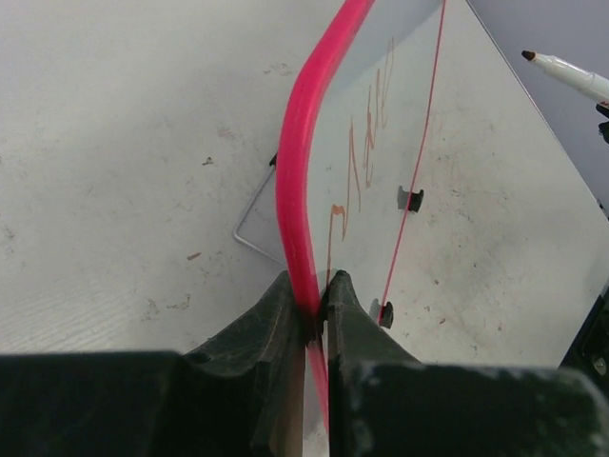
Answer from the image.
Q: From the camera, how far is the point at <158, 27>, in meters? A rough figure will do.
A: 0.41 m
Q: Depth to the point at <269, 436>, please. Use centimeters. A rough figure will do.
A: 6 cm
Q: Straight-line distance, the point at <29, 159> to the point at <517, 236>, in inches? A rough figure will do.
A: 23 in
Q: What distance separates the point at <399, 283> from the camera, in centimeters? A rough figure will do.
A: 44 cm
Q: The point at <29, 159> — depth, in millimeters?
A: 316 mm
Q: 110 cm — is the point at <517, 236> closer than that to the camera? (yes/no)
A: yes
